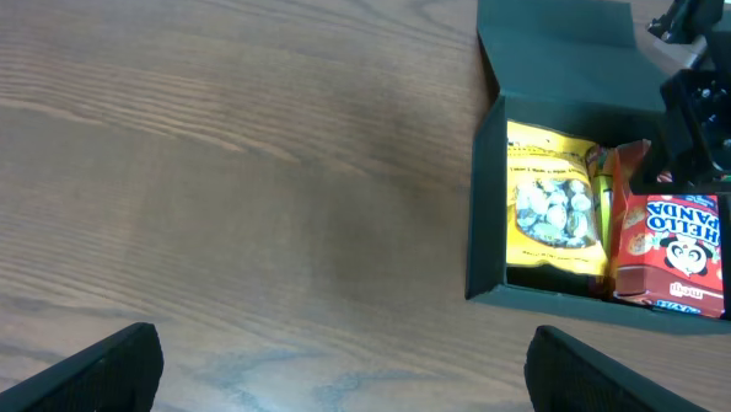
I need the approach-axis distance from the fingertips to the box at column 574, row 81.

About 14 in.

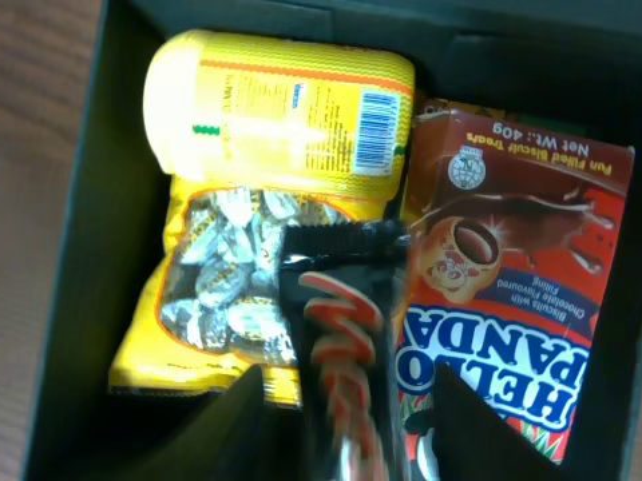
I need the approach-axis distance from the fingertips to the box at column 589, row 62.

About 3 in.

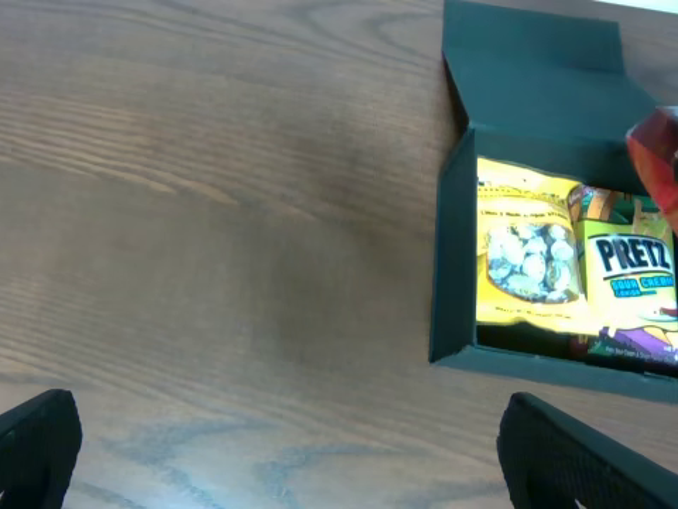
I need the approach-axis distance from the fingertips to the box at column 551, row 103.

About 14 in.

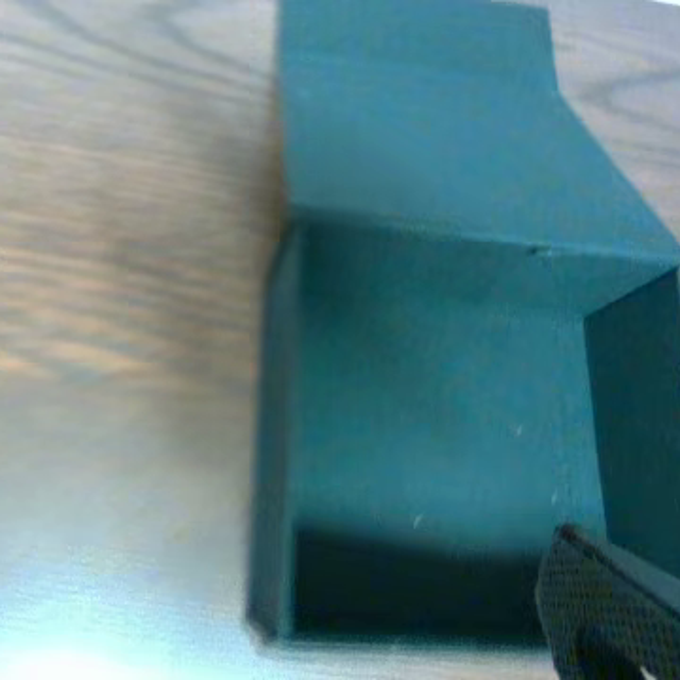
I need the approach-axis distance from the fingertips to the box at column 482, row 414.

About 9 in.

